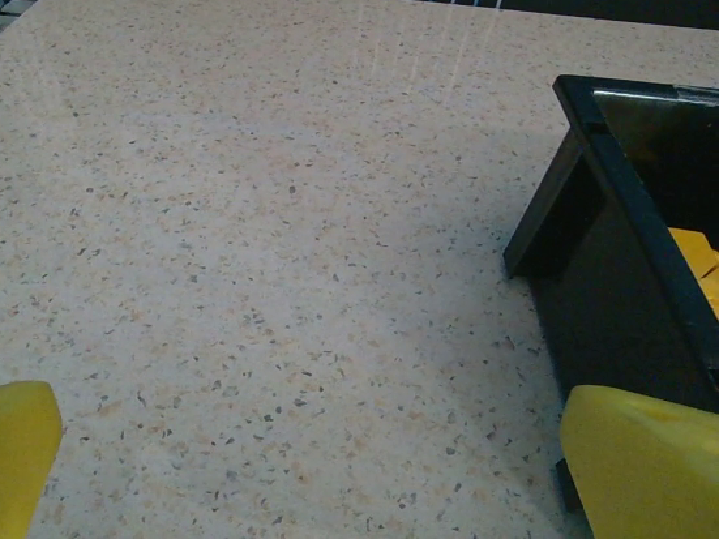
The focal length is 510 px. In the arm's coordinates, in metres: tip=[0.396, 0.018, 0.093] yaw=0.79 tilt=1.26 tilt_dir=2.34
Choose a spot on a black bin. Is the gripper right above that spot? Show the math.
Black bin: pixel (628, 317)
Where the gripper would land: (289, 533)
Gap right in the picture ~ 0.091 m
Gap up in the picture ~ 0.041 m
Picture right, in the arm's axes = (cos(yaw), sin(yaw)) = (cos(0.79), sin(0.79)) = (0.704, 0.710)
Picture up, in the arm's axes = (-sin(yaw), cos(yaw)) = (-0.710, 0.704)
Move = gap right * picture right + gap up * picture up = 0.091 * (0.704, 0.710) + 0.041 * (-0.710, 0.704) = (0.035, 0.093) m
Goal = tip + move = (0.396, 0.018) + (0.035, 0.093) = (0.431, 0.111) m
Length of the move = sqrt(0.035**2 + 0.093**2) = 0.099 m
Lined up (within 0.02 m)? 0.099 >= 0.02, so no
